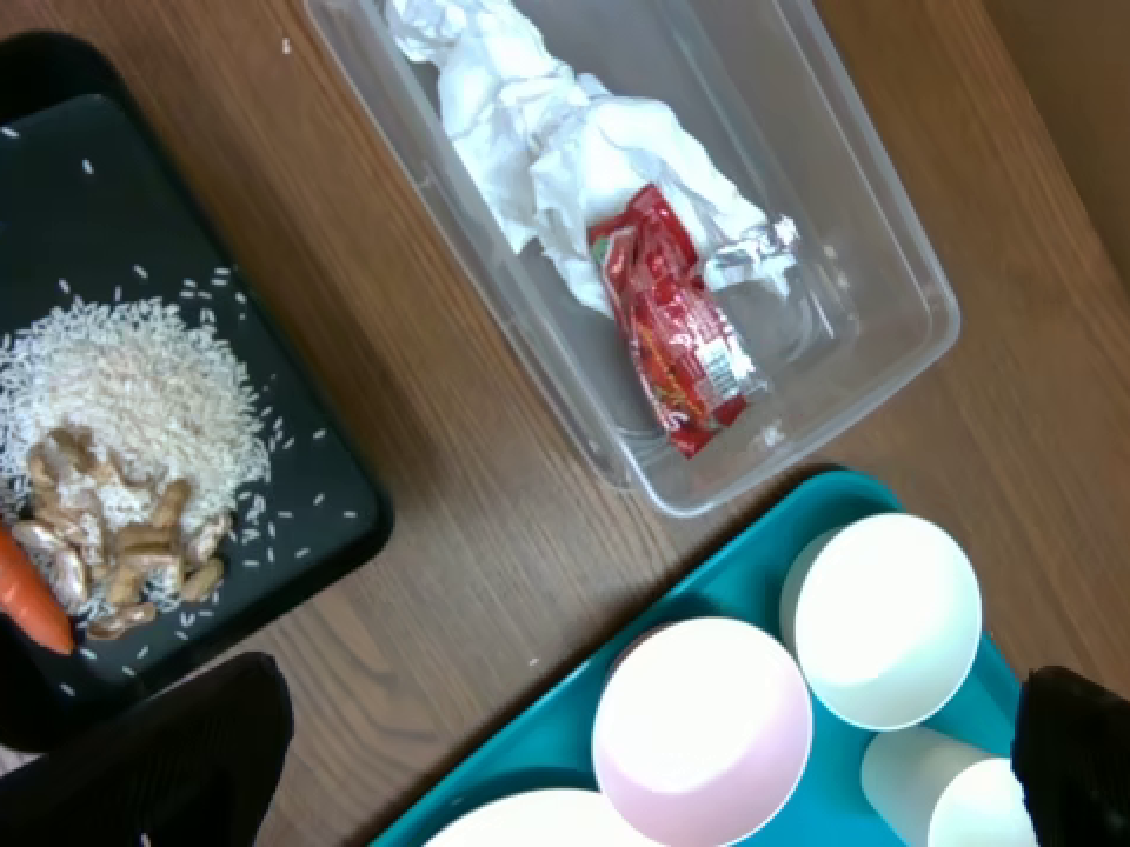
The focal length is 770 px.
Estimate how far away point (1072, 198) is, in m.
0.53
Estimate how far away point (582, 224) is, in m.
0.39
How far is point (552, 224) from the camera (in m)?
0.39
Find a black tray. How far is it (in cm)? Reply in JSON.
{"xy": [90, 224], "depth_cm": 35.8}
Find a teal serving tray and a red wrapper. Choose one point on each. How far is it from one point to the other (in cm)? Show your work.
Teal serving tray: at (535, 756), depth ≈ 41.4 cm
Red wrapper: at (695, 372), depth ≈ 41.3 cm
Offset across the image ≈ 22.6 cm
Depth offset = 41.4 - 41.3 = 0.1 cm
Distance = √(offset across the image² + depth offset²) = √(22.6² + 0.1²) = 22.6 cm
